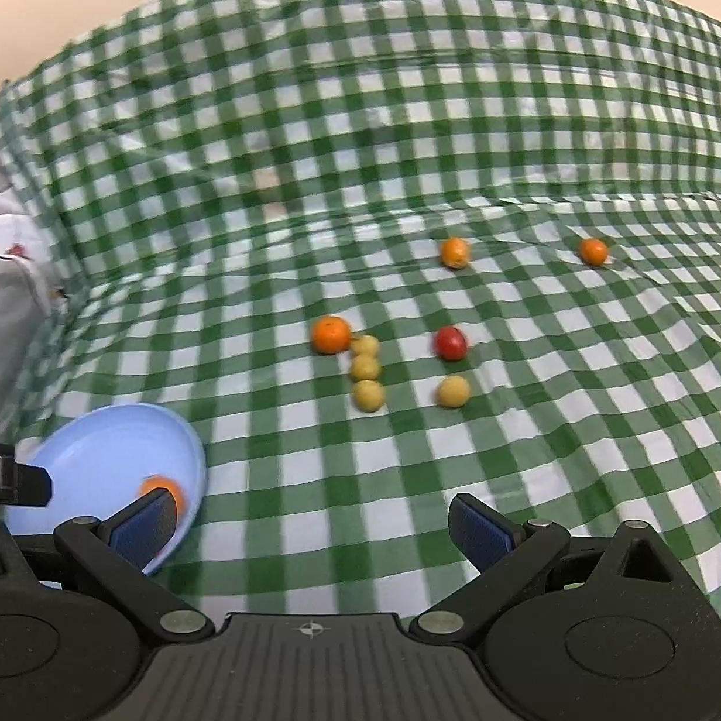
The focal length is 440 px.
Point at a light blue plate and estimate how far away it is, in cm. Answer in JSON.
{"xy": [100, 458], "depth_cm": 37.7}
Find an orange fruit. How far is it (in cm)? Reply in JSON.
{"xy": [331, 334], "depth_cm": 42.2}
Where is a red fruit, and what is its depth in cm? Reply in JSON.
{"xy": [451, 344], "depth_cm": 38.8}
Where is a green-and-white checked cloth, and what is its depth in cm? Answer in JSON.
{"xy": [230, 172], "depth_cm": 59.0}
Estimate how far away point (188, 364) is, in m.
0.467
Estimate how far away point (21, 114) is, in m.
0.492
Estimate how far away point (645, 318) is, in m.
0.376
